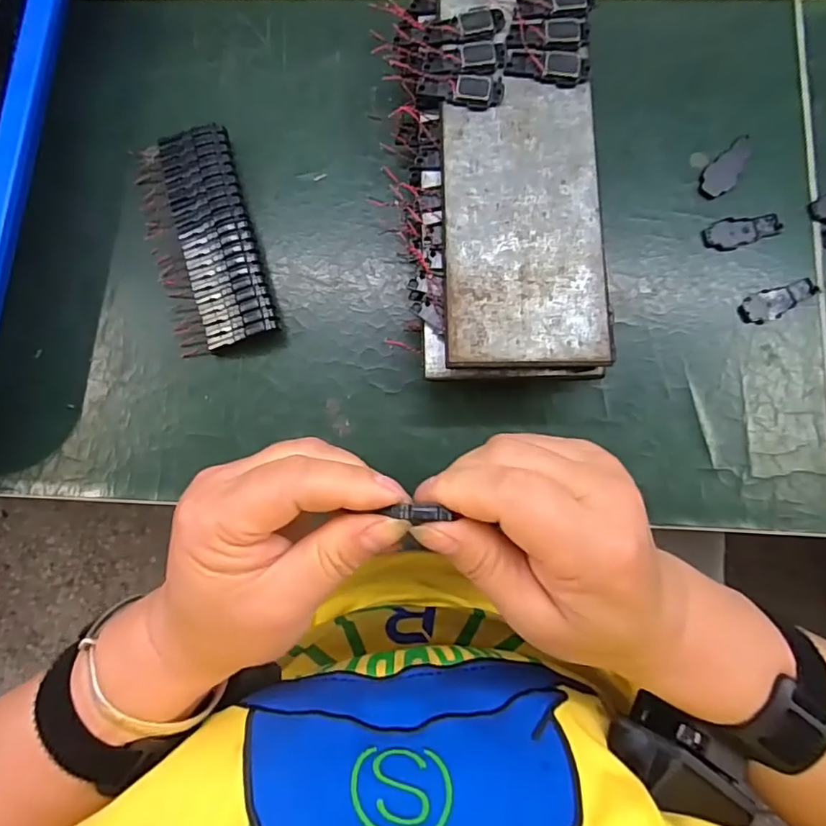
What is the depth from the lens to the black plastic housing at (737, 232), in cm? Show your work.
Edge pixels: (702, 242), (778, 218)
Actual size parallel to the image plane ≈ 4.2 cm
Size in pixels = √((778 − 702)² + (242 − 218)²) = 80 px
Focal length ≈ 550 px
Distance from the camera = focal length × actual size ÷ size in pixels = 550 × 4.2 ÷ 80 = 28.9 cm
